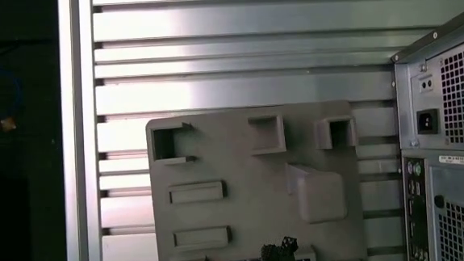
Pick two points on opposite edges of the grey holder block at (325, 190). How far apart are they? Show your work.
Physical size ≈ 2.9 cm
Endpoints: (296, 194), (343, 188)
Apparent size = √((343 - 296)² + (194 - 188)²) = 47 px
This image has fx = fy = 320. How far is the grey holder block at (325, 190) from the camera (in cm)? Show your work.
Distance from the camera = focal length · physical size / apparent size = 320 · 2.9 / 47 = 19.7 cm
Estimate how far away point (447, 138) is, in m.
0.28
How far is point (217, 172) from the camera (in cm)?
33.1
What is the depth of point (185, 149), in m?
0.33
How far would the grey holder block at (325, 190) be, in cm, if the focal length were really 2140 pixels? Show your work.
Distance from the camera = focal length · physical size / apparent size = 2140 · 2.9 / 47 = 132.0 cm
